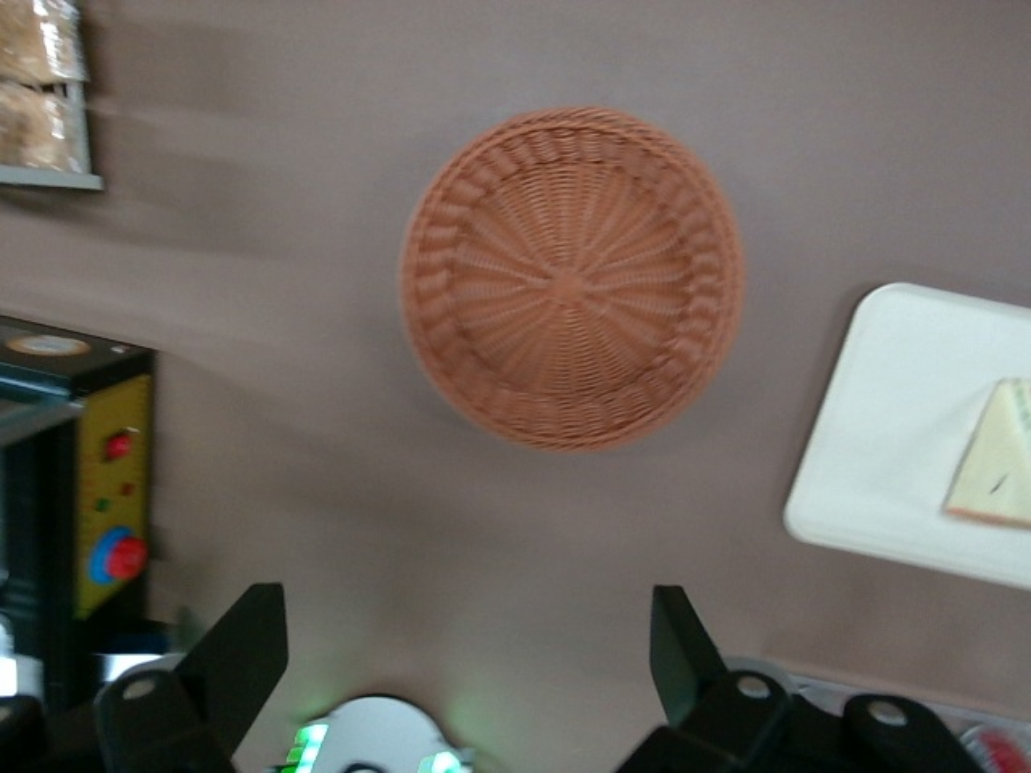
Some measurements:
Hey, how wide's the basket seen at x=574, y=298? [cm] I'd put it at 29.3 centimeters.
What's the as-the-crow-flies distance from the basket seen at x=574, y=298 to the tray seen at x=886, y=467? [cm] My estimate is 35.4 centimeters.
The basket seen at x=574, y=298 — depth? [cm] It's about 57.8 centimeters away.
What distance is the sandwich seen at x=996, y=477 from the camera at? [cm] I'd estimate 61.0 centimeters.
